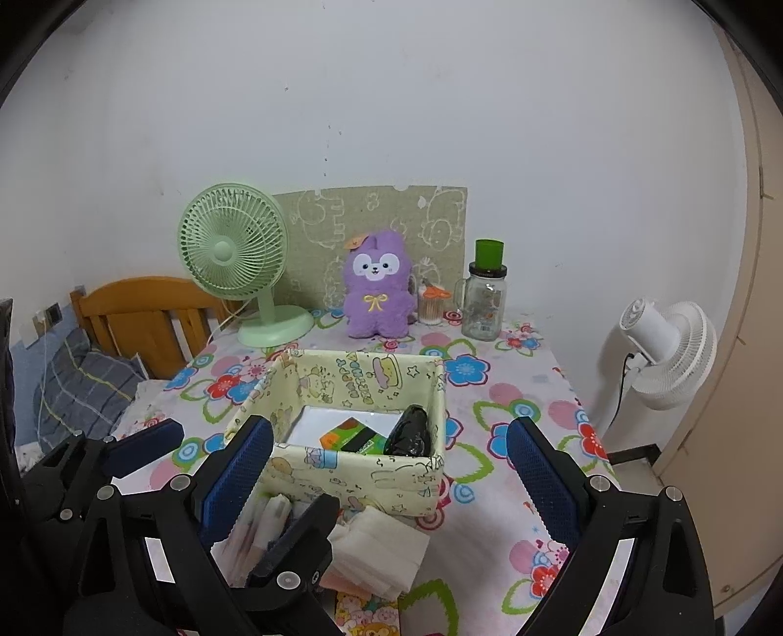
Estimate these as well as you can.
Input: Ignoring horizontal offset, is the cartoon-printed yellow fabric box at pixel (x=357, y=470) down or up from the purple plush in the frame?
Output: down
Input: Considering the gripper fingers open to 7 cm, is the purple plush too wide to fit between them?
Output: yes
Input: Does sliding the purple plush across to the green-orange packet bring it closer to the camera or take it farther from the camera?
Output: closer
